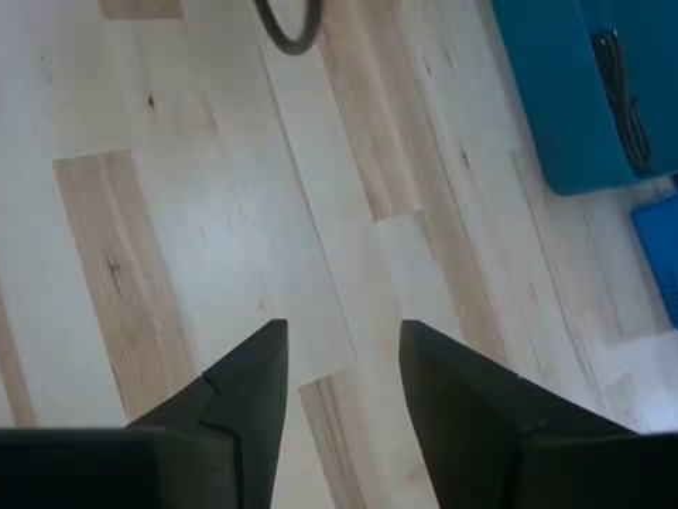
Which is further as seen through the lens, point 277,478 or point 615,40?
point 615,40

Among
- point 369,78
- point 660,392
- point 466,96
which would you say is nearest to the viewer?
point 369,78

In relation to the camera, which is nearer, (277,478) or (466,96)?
(277,478)

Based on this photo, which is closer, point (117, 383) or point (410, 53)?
point (117, 383)

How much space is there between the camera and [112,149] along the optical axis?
23.2 centimetres

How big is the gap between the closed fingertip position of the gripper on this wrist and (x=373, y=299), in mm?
190

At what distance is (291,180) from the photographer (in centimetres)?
28.3

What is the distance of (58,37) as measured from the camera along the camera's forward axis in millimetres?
227

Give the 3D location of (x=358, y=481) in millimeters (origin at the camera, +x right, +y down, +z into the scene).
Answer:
(11, 133, 270)

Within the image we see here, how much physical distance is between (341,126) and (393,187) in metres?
0.06

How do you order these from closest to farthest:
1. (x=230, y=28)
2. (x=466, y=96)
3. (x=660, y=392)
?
(x=230, y=28), (x=466, y=96), (x=660, y=392)

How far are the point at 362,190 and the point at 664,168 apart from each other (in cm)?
35.7

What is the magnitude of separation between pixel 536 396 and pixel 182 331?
198mm

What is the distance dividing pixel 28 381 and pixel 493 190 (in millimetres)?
335

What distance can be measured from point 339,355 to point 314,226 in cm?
8.0

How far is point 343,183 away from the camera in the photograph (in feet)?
0.99

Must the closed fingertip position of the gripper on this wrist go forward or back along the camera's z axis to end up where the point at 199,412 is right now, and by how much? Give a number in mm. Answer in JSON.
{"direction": "back", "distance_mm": 48}

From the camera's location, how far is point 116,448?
34mm

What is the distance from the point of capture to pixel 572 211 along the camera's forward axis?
1.384 feet

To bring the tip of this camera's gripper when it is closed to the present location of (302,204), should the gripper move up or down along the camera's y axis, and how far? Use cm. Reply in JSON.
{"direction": "up", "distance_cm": 5.0}

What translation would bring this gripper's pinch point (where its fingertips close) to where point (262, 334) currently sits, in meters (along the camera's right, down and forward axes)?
(-0.018, -0.003, -0.015)

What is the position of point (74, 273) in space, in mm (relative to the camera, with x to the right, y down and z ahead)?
(-128, 9, 212)

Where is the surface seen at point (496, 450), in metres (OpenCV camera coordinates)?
(0.022, 0.028, 0.067)

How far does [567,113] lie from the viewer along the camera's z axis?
37.9 centimetres

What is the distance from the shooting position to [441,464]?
0.09 m

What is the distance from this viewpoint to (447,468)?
82 millimetres

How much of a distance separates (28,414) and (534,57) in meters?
0.43
